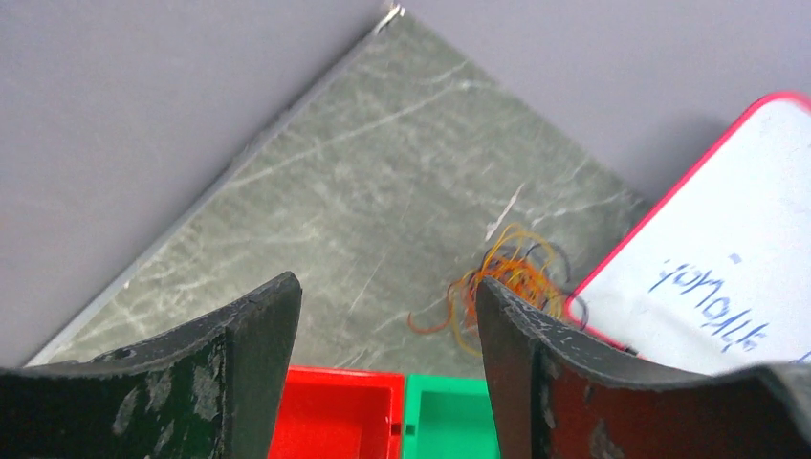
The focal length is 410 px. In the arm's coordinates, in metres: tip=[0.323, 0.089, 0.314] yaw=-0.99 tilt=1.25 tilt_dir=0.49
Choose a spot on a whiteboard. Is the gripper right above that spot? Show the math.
Whiteboard: at (696, 292)
Going straight down, the gripper lands at: (315, 347)
Error right in the picture ≈ 0.393 m
Error up in the picture ≈ 0.061 m
Picture right, in the arm's axes = (cos(yaw), sin(yaw)) = (cos(-0.99), sin(-0.99)) = (0.549, -0.836)
Picture up, in the arm's axes = (-sin(yaw), cos(yaw)) = (0.836, 0.549)
Move = error right * picture right + error up * picture up = 0.393 * (0.549, -0.836) + 0.061 * (0.836, 0.549) = (0.267, -0.295) m
Target = tip + move = (0.323, 0.089) + (0.267, -0.295) = (0.590, -0.206) m
Length of the move = sqrt(0.267^2 + (-0.295)^2) = 0.398 m
Lined up (within 0.02 m)? 0.398 >= 0.02, so no
